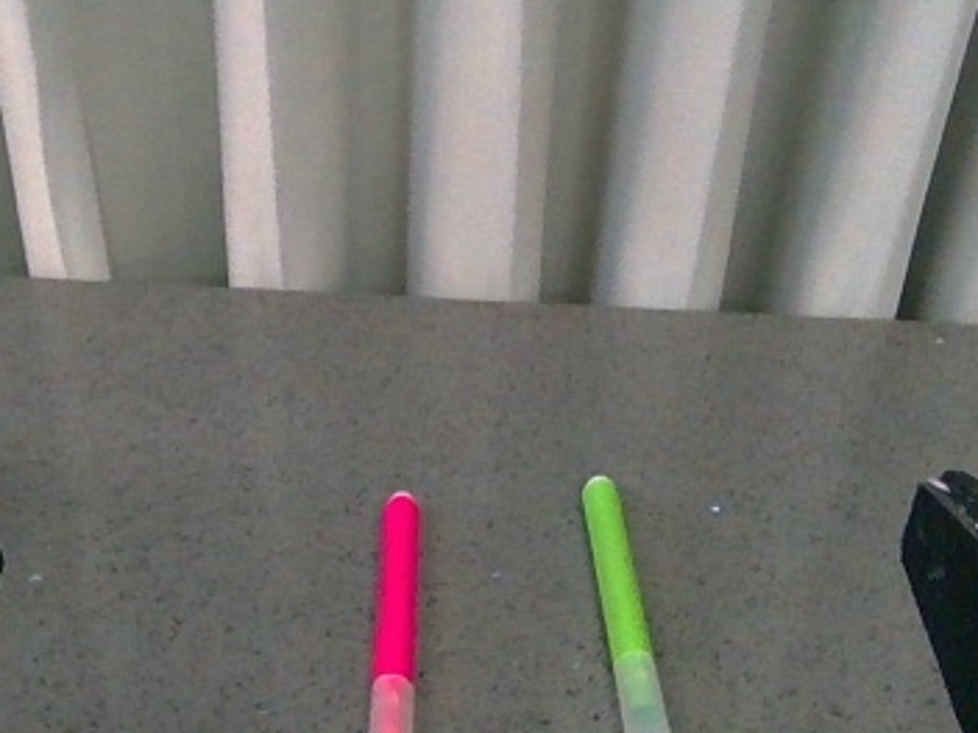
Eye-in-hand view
Is the green marker at <622, 614> to the right of the robot's fingers?
Answer: Yes.
To get to the green marker at <622, 614>, must the pink pen at <397, 636> move right or left in the picture?
Answer: Right.
